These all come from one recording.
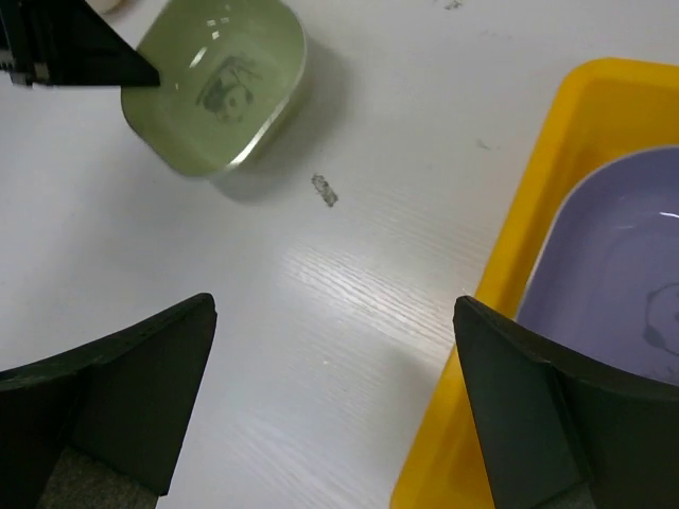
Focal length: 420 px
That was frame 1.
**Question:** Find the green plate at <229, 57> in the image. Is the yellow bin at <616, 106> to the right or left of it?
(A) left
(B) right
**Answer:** (B)

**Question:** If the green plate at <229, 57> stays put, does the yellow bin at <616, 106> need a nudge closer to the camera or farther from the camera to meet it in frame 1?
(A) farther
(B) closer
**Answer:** (A)

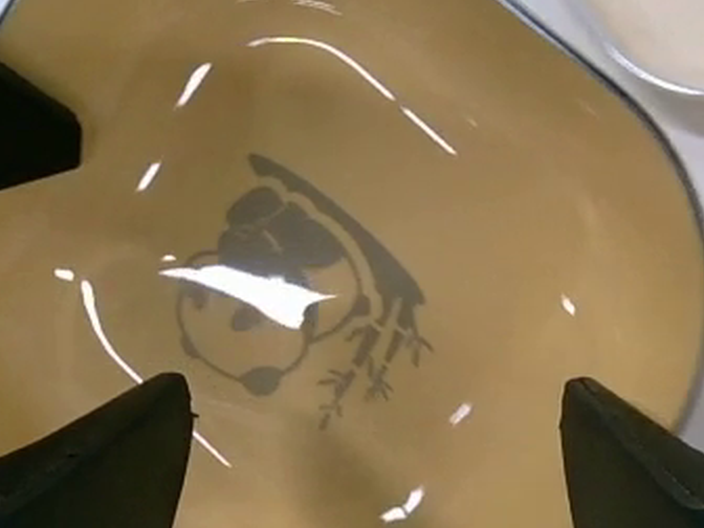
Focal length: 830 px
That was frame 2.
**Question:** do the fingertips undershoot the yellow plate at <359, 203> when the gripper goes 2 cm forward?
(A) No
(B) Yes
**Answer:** (B)

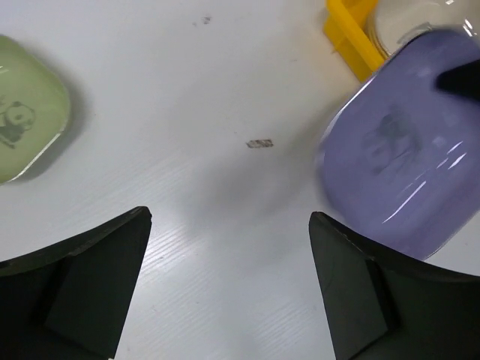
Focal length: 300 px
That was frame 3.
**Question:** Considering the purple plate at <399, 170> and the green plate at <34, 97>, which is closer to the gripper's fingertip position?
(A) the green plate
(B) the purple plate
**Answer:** (B)

